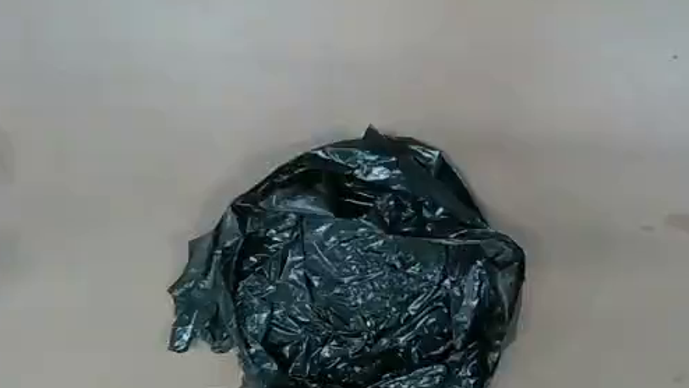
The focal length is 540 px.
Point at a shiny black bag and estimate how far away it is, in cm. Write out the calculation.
Location: (359, 284)
Endpoints: (236, 198), (486, 387)
Size in the image = √((486 - 236)² + (387 - 198)²) = 313 px
True size ≈ 34.0 cm
Distance from the camera = focal length × true size / size in the image = 540 × 34.0 / 313 = 58.7 cm
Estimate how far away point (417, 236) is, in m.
0.519
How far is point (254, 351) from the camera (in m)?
0.608
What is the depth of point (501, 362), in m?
0.666
